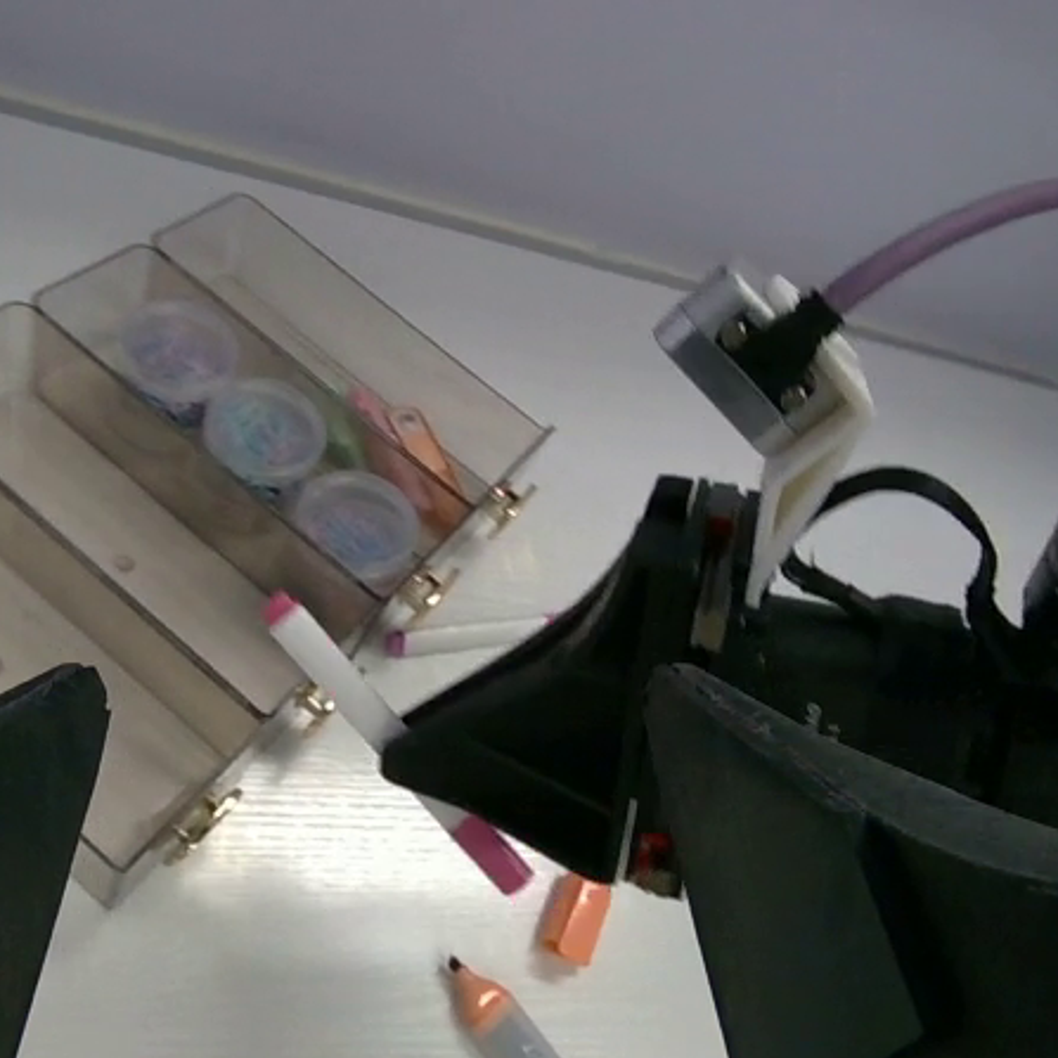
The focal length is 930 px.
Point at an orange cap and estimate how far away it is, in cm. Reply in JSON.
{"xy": [578, 900], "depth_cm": 42.1}
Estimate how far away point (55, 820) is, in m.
0.132
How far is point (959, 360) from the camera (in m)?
0.832
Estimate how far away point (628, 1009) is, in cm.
41.6
